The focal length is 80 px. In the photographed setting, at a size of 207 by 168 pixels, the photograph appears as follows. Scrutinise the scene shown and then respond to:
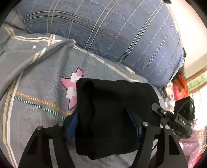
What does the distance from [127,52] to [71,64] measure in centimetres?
20.3

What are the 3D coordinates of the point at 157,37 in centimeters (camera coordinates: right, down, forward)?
(23.0, -20.7, 23.2)

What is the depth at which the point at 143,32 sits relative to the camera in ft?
0.690

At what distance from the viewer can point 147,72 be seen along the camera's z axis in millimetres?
380

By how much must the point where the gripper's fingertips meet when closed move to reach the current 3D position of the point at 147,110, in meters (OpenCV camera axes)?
(0.092, 0.015, 0.012)

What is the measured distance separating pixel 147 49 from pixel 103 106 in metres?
0.301

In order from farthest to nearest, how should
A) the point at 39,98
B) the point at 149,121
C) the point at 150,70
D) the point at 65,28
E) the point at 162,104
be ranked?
1. the point at 162,104
2. the point at 150,70
3. the point at 65,28
4. the point at 149,121
5. the point at 39,98

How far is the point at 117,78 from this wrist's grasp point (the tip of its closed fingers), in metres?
0.166

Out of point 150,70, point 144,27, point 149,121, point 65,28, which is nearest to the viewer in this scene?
point 149,121

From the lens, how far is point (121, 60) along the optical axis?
299mm

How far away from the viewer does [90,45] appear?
0.222 m

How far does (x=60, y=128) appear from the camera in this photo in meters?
0.064

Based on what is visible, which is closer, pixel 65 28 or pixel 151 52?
pixel 65 28

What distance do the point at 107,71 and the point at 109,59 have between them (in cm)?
5.6

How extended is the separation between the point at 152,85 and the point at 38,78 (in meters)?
0.641

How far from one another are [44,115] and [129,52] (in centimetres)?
31.3

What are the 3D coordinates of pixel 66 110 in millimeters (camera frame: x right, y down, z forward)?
(-65, 43, 127)

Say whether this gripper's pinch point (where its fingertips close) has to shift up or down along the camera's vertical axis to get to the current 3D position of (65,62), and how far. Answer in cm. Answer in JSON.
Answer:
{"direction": "up", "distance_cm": 9.4}

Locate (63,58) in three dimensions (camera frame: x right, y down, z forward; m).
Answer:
(-0.101, -0.071, 0.172)

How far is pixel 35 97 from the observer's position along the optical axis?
0.332 feet

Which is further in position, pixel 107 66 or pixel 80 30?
pixel 107 66

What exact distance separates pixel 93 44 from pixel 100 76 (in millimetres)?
105

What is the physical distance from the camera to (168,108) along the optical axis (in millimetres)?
518

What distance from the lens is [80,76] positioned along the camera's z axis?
18.8cm

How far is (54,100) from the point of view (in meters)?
0.120

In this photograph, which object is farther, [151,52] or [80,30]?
[151,52]

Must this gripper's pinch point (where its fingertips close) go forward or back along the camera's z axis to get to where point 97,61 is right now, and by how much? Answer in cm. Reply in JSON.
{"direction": "forward", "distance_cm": 12.6}
